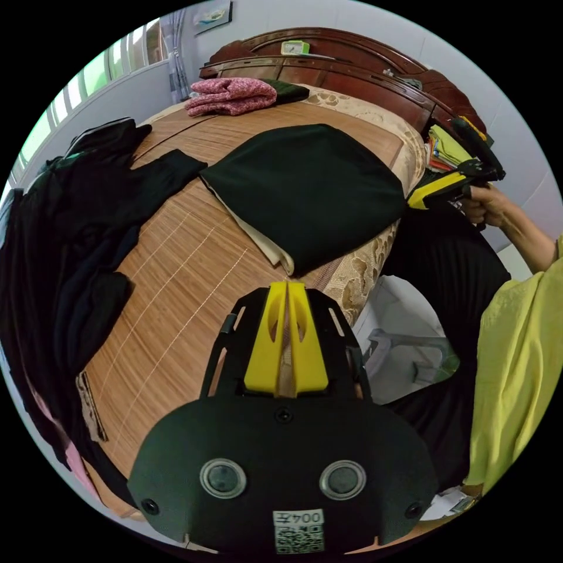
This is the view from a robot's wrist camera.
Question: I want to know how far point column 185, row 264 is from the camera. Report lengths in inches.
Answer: 8.8 inches

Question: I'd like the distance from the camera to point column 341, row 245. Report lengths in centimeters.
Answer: 21.4 centimeters

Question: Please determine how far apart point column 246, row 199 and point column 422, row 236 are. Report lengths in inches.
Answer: 15.7 inches

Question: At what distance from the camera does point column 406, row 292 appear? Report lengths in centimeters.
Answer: 85.9 centimeters

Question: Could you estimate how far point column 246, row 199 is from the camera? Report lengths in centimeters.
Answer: 19.8 centimeters

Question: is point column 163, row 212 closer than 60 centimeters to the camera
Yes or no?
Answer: yes

